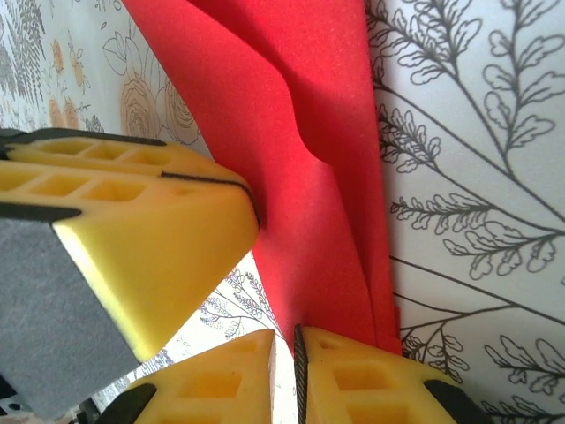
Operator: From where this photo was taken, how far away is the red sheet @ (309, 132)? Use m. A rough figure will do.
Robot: 0.07
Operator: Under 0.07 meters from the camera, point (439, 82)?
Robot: Yes
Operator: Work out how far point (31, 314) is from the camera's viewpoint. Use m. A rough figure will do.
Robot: 0.07
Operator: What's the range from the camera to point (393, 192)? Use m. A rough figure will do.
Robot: 0.07
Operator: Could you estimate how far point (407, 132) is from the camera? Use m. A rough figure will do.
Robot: 0.06
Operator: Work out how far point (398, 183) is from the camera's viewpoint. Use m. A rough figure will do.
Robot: 0.07
